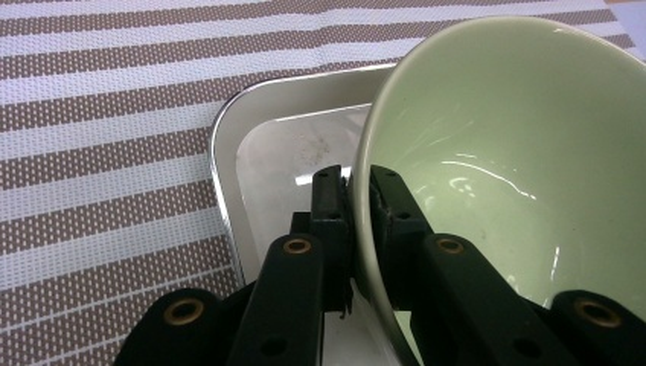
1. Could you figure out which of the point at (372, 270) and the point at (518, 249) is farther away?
the point at (518, 249)
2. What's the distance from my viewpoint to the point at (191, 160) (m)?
0.130 m
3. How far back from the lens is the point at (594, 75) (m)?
0.095 m
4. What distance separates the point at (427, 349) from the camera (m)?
0.066 m
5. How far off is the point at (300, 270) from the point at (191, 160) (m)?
0.086 m
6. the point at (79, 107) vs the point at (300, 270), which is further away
the point at (79, 107)
